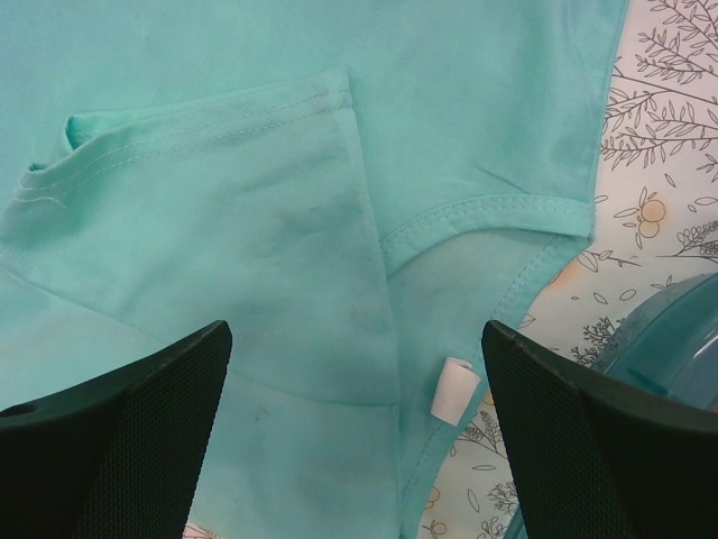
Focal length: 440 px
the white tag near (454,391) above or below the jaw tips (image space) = below
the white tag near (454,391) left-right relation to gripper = right
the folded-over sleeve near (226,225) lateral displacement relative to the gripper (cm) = left by 5.8
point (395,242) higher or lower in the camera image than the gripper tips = higher
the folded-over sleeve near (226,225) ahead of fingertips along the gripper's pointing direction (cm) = 6.2
